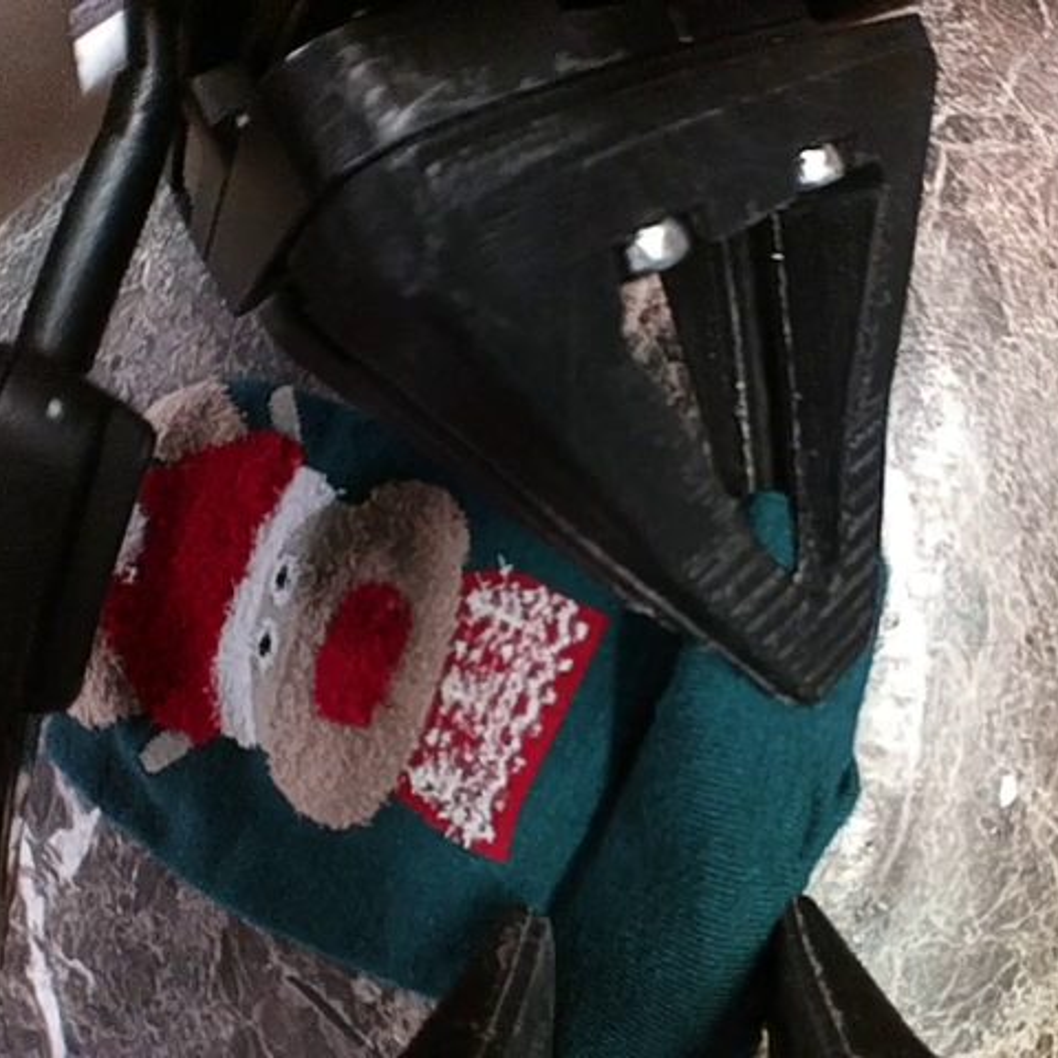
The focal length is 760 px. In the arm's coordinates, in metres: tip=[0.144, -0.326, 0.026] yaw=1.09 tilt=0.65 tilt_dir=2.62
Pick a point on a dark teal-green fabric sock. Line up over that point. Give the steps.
Dark teal-green fabric sock: at (677, 810)
Where the gripper would land: (659, 926)
Error right in the image ≈ 0.002 m
Error up in the image ≈ 0.017 m
Image right, in the arm's axes = (cos(yaw), sin(yaw)) = (cos(1.09), sin(1.09)) = (0.462, 0.887)
Image up, in the arm's axes = (-sin(yaw), cos(yaw)) = (-0.887, 0.462)
Move = error right · image right + error up · image up = 0.002 · (0.462, 0.887) + 0.017 · (-0.887, 0.462) = (-0.014, 0.010) m
Goal = tip + move = (0.144, -0.326) + (-0.014, 0.010) = (0.130, -0.316) m
Length of the move = √((-0.014)² + 0.010²) = 0.017 m
Lined up already (within 0.02 m)? 0.017 < 0.02, so yes
